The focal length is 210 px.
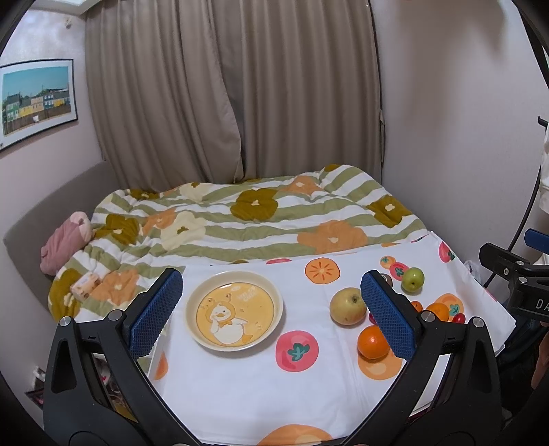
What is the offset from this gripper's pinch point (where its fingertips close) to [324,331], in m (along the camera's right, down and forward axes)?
(0.096, 0.189, 0.202)

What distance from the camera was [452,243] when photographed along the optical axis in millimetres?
775

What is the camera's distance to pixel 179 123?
4.010 ft

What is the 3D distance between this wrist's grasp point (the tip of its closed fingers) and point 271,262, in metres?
0.410

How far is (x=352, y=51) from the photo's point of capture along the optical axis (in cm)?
103.7

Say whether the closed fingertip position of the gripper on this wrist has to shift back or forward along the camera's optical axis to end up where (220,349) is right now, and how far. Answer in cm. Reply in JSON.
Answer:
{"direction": "forward", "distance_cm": 15.7}

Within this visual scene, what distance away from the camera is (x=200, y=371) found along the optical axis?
27.4cm

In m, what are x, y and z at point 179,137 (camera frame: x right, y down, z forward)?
(-0.618, -0.485, 1.254)

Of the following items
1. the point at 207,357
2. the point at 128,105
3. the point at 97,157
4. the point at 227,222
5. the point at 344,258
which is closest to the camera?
the point at 207,357

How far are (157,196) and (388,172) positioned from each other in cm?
172.6

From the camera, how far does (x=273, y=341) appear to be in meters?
0.328

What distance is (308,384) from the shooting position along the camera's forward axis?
0.246 meters

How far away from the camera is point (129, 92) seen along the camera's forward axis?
3.480 ft

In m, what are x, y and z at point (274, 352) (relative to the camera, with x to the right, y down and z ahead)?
(0.004, 0.248, 0.307)

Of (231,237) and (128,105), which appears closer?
(231,237)

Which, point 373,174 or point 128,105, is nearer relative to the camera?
point 128,105

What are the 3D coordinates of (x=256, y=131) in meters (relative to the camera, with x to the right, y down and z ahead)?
(-0.108, -0.516, 1.313)

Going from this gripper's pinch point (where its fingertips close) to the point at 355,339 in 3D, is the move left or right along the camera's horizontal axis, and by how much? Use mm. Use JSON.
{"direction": "right", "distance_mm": 150}

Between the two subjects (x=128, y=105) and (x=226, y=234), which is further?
(x=128, y=105)

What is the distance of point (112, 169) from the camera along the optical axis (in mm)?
1290

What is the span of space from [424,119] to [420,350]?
1.245 meters

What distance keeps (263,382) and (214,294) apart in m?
0.225

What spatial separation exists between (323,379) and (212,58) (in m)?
1.427

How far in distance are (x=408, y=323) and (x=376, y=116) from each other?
1534 mm

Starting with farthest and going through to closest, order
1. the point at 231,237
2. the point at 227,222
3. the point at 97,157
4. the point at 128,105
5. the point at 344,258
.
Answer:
the point at 97,157
the point at 128,105
the point at 227,222
the point at 231,237
the point at 344,258

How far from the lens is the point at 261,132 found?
134.9 centimetres

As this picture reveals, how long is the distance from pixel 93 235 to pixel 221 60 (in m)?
1.299
